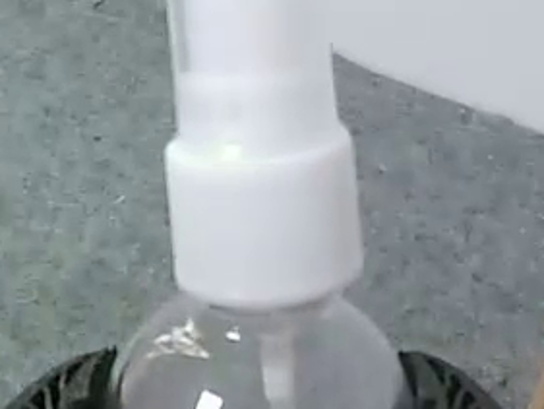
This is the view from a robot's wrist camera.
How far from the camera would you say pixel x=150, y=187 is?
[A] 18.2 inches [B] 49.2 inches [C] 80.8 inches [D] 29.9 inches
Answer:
[A]
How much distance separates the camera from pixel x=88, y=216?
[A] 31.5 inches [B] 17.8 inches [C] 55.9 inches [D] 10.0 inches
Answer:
[B]
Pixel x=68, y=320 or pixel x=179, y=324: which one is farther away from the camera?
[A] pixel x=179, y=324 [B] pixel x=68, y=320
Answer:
[B]
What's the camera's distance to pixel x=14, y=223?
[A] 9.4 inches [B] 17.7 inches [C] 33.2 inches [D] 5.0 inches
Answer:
[B]
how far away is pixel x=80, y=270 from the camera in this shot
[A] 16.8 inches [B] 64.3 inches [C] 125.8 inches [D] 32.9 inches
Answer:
[A]
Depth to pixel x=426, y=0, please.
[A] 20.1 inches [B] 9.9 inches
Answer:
[A]
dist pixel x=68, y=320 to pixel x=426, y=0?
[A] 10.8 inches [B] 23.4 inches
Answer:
[A]
